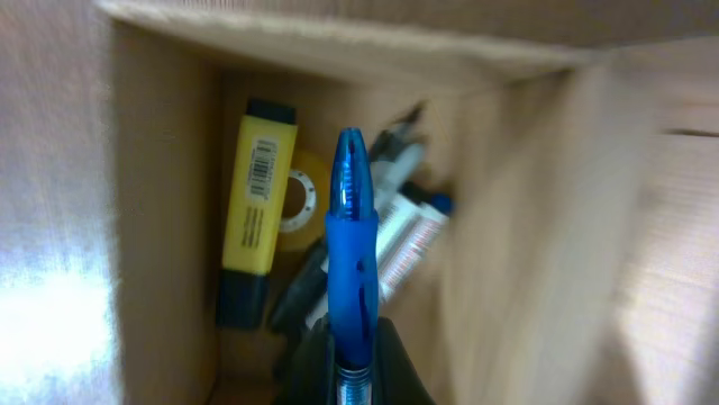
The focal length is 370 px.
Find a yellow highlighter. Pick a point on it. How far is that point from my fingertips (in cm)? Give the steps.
Where the fingertips would meet: at (355, 335), depth ≈ 9.5 cm
Yellow highlighter: at (267, 128), depth ≈ 16.4 cm
Ahead = object depth − fingertip depth = 16.4 − 9.5 = 6.9 cm
Right of the fingertips ≈ -4.0 cm
Down from the fingertips ≈ -6.7 cm
Straight-line distance = √(ahead² + right² + down²) = √(6.9² + (-4.0)² + (-6.7)²) = 10.4 cm
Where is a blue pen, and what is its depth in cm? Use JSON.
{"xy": [351, 219], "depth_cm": 7.5}
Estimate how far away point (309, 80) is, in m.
0.191
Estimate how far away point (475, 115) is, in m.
0.194
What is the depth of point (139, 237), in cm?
12.2
